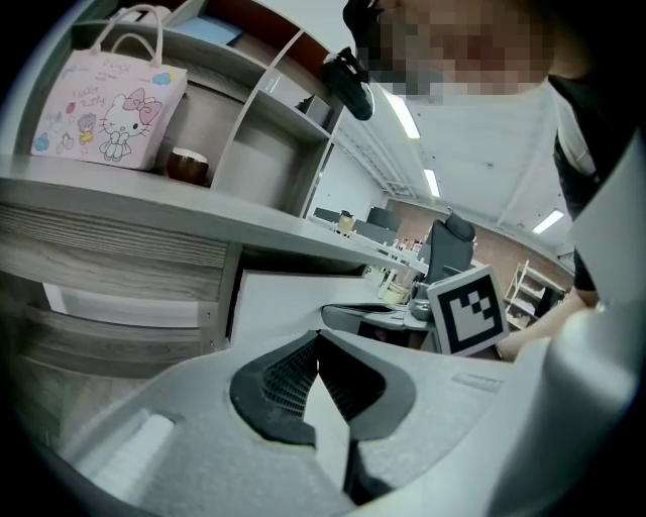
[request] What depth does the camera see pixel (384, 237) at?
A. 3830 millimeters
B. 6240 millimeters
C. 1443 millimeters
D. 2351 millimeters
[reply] D
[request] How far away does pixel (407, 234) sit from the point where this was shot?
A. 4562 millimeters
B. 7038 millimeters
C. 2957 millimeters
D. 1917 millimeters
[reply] A
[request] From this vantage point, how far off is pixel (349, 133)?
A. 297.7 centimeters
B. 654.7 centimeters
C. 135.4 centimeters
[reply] A
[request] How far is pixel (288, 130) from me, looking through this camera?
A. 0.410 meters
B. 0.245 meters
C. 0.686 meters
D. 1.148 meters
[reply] A
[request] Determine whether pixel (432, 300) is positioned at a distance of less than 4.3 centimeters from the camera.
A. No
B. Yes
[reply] A
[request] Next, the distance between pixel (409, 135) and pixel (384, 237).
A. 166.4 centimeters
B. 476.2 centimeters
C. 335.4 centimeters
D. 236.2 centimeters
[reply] A
